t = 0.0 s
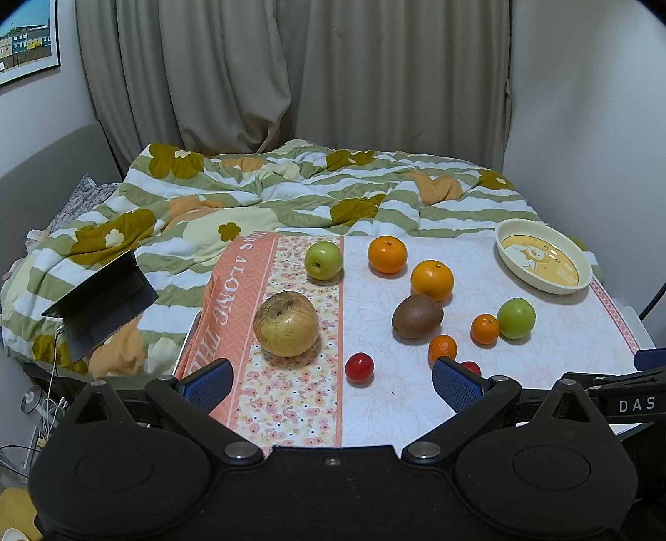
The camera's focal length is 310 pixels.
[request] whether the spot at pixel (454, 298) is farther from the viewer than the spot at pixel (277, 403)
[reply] yes
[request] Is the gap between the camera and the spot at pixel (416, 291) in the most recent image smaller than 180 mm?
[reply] no
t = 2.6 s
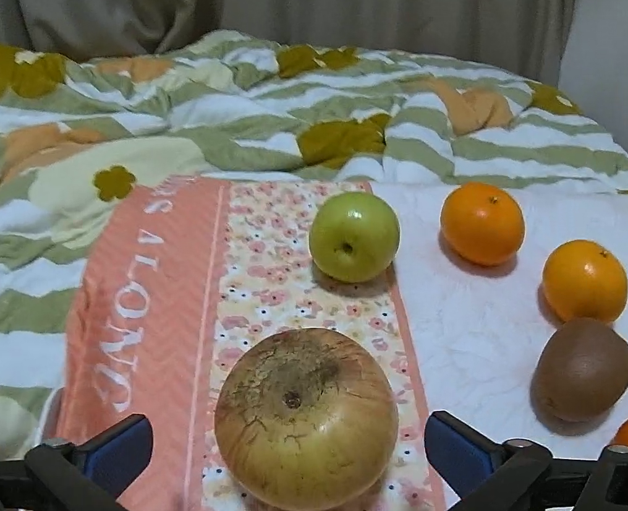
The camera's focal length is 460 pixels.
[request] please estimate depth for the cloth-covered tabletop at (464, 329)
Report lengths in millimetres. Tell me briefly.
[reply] Looks like 257 mm.
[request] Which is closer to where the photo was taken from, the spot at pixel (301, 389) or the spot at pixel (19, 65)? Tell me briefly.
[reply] Should be the spot at pixel (301, 389).
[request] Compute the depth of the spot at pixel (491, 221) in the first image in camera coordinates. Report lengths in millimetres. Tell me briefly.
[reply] Roughly 909 mm.
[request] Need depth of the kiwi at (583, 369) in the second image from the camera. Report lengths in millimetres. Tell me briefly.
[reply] 197 mm.
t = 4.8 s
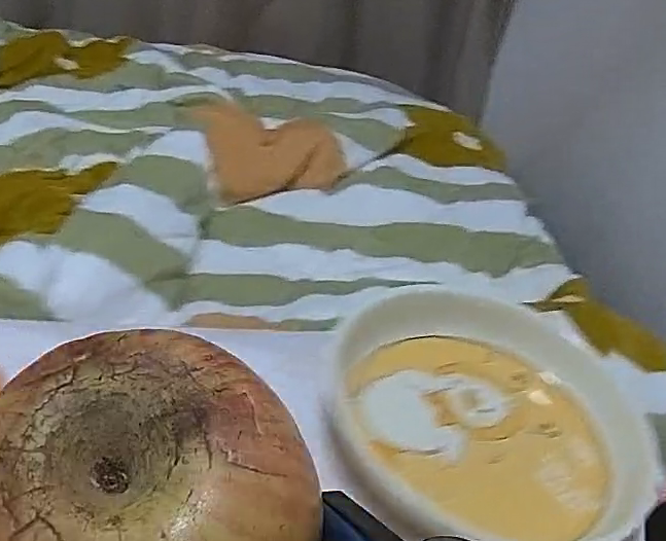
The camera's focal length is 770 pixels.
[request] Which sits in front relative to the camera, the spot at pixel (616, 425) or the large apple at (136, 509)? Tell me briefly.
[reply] That's the large apple at (136, 509).
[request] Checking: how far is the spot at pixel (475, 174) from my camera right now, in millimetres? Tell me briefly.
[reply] About 1132 mm.
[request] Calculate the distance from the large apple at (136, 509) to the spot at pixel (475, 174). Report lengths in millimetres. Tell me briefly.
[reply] About 1064 mm apart.
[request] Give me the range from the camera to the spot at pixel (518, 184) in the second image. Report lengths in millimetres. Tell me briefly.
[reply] Its depth is about 733 mm.
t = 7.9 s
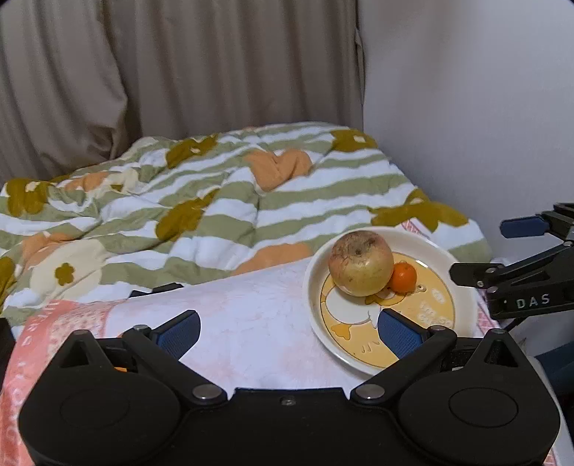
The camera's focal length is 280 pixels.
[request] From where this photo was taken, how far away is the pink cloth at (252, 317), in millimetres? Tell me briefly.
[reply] 296 mm, roughly.
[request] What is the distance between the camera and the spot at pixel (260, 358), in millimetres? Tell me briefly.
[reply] Somewhere near 260 mm.
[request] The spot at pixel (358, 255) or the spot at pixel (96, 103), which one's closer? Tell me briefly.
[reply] Going with the spot at pixel (358, 255).
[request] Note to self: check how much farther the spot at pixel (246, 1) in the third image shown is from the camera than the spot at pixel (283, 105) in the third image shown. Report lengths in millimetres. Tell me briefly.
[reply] Depth difference is 248 mm.
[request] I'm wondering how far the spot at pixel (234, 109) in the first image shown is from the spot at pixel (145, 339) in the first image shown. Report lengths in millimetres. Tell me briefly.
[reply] They're about 1140 mm apart.
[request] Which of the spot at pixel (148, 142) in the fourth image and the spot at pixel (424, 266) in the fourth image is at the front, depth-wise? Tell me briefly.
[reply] Looks like the spot at pixel (424, 266) in the fourth image.
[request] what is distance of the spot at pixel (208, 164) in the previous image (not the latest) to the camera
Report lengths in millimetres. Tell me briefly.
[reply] Somewhere near 906 mm.
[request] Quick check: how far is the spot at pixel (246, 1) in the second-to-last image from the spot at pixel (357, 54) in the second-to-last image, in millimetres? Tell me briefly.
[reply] approx 269 mm
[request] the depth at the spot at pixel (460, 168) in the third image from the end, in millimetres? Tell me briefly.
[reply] Around 782 mm.
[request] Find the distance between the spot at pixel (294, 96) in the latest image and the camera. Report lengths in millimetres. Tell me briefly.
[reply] I'd say 1272 mm.
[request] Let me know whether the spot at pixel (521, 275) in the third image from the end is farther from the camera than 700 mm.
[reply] no
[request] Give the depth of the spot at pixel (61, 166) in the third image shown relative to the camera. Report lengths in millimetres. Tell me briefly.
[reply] 892 mm or so.
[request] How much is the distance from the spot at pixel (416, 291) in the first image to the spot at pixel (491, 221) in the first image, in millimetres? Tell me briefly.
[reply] My estimate is 693 mm.
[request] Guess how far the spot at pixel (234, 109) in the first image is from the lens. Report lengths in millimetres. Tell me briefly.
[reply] It's about 1232 mm away.
